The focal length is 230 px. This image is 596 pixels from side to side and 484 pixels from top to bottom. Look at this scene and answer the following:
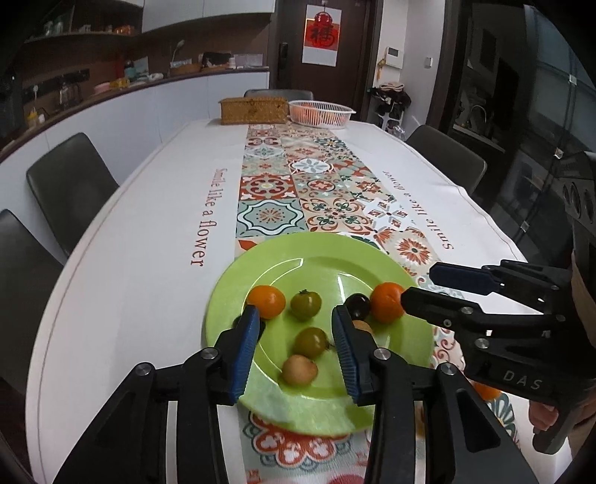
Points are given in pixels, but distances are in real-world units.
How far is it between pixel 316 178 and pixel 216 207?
7.96 inches

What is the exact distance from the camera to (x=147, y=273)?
0.240m

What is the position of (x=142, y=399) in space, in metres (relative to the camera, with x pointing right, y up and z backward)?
(-0.050, -0.048, -0.051)

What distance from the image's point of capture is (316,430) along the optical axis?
12.8cm

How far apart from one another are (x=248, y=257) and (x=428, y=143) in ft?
2.550

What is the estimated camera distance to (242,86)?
1337mm

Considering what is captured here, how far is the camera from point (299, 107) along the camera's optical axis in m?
0.735

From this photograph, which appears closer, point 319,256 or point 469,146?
point 319,256

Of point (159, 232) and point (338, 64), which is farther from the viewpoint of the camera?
point (338, 64)

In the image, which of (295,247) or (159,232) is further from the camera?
(159,232)

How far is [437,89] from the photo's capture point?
117.0cm

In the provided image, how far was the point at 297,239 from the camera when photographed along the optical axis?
271 mm

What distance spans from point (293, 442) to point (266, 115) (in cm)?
89.8

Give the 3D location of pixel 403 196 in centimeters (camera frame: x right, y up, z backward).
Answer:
(22.0, 11.6, -42.0)

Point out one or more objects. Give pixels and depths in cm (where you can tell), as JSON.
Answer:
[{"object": "dark fruit", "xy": [235, 321]}, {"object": "green plate", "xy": [320, 261], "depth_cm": 26.1}, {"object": "wicker box", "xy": [253, 110], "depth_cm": 71.6}, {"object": "white basket", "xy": [321, 112], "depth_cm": 73.1}, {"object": "orange tomato", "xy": [266, 301], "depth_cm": 19.7}]

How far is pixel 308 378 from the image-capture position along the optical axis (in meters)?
0.154

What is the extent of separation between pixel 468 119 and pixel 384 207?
109.84 inches

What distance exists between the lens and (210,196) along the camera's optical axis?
14.43 inches
